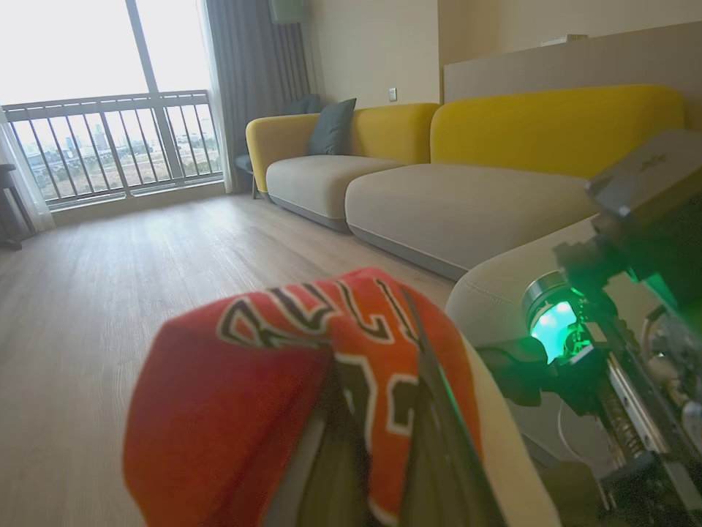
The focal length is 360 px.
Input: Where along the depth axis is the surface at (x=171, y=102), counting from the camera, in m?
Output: 3.567 m
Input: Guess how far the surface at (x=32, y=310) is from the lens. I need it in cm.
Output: 161.4 cm
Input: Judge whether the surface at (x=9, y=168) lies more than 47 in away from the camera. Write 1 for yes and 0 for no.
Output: 1
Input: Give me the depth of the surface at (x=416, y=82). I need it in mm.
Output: 2478 mm
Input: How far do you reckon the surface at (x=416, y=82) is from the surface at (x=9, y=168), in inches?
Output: 113.7 in
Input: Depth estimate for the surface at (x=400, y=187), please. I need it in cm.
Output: 145.4 cm
